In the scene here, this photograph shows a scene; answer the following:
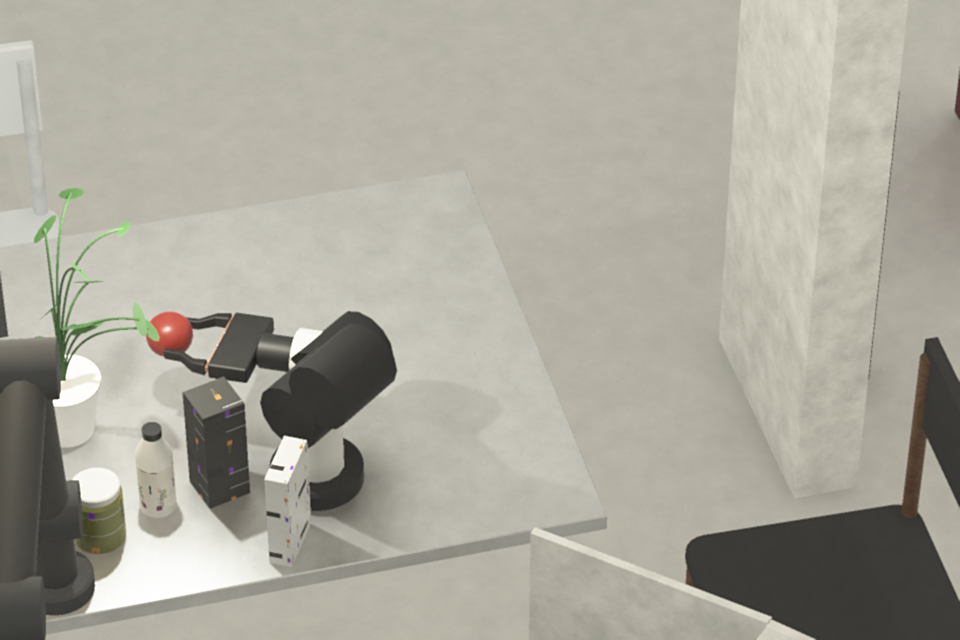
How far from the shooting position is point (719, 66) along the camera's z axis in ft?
24.46

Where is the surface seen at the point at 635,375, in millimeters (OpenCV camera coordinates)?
(311, 111, 6703)

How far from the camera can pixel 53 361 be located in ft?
14.76

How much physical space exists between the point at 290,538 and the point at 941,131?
2.76 meters

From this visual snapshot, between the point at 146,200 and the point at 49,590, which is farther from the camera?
the point at 146,200

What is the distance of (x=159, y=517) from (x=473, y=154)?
2.30 m

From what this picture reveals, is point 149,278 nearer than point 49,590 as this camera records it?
No

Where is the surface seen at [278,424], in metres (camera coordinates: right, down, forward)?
(-0.301, 0.156, 5.007)

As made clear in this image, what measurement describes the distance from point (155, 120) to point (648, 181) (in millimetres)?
1086

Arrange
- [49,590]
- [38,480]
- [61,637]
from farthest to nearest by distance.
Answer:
1. [61,637]
2. [49,590]
3. [38,480]

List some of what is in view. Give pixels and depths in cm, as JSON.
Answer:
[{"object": "jar", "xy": [101, 511], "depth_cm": 495.0}, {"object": "box", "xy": [216, 442], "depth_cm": 500.4}]

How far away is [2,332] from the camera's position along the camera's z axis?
516.4 cm

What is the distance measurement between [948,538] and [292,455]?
6.125 ft

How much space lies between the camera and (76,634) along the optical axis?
618.0 centimetres

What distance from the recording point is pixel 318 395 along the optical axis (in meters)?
4.90

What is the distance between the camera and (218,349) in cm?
511.9

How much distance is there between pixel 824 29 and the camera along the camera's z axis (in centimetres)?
575.3

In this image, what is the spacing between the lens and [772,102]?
6.13 meters
